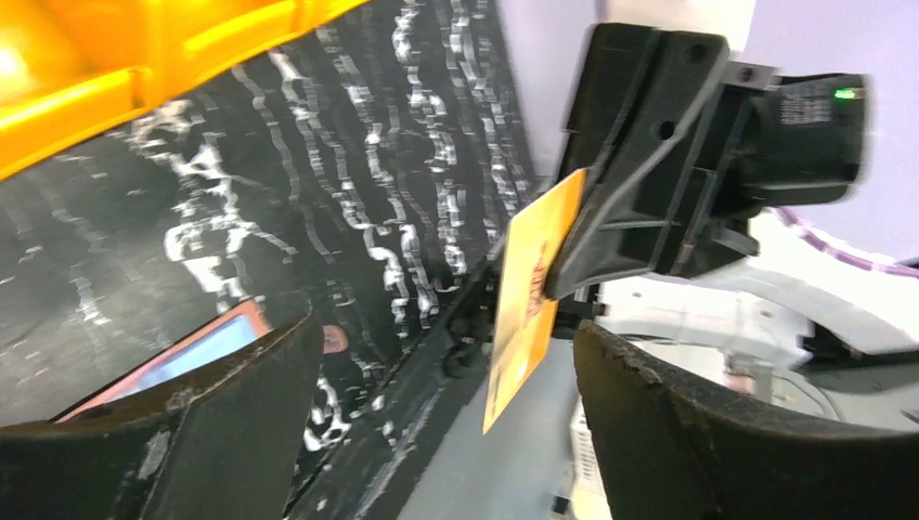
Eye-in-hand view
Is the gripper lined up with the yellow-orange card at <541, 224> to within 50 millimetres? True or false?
true
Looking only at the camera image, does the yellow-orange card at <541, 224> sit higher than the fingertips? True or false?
true
